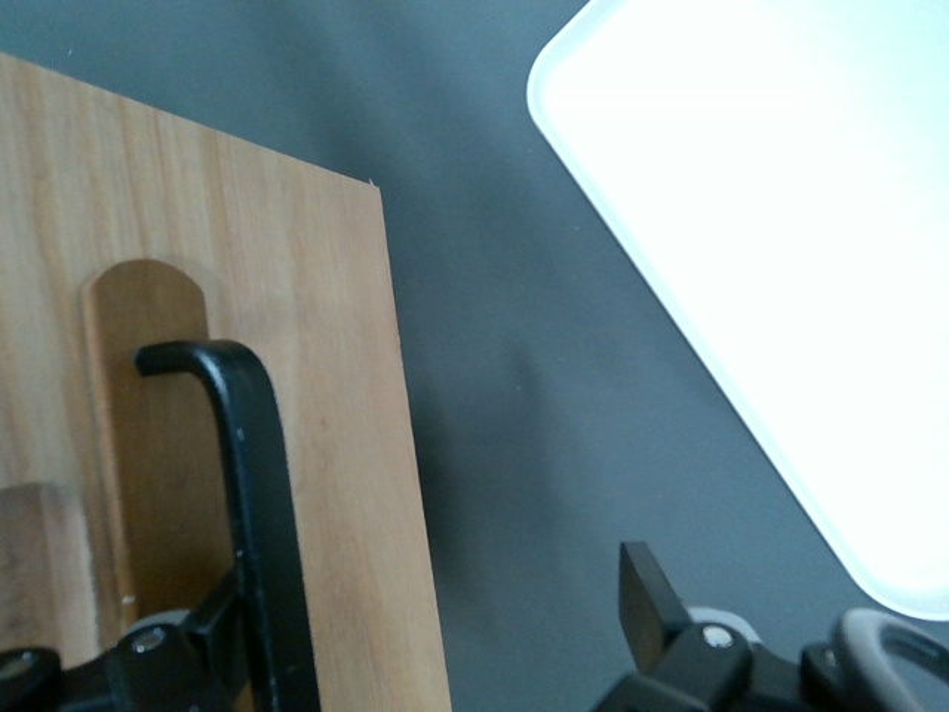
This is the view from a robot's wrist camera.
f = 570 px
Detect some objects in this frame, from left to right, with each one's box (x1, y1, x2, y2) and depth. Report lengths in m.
wooden board: [0, 56, 449, 712], 0.197 m
wooden board: [83, 260, 233, 629], 0.138 m
white tray: [528, 0, 949, 620], 0.307 m

